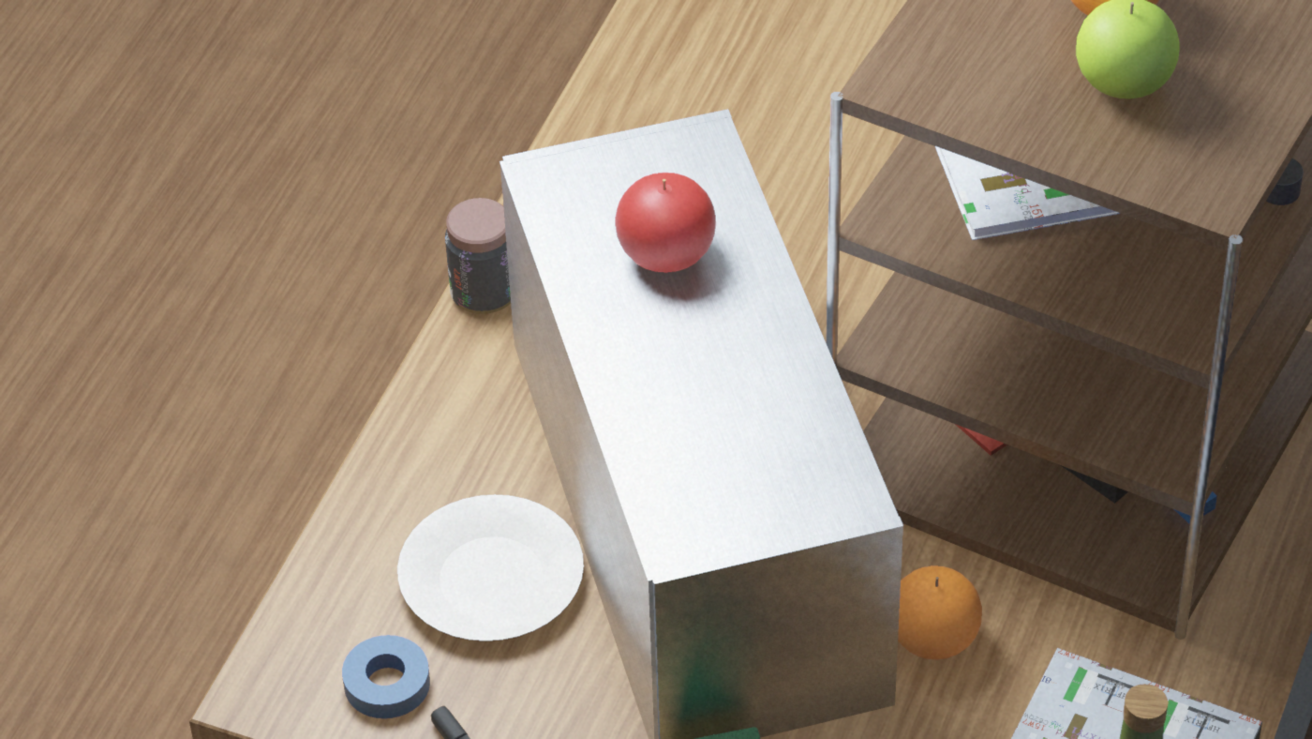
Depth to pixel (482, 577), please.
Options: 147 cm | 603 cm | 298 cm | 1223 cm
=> 298 cm
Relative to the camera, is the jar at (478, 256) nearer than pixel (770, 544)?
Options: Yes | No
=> No
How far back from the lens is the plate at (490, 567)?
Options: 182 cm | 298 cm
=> 298 cm
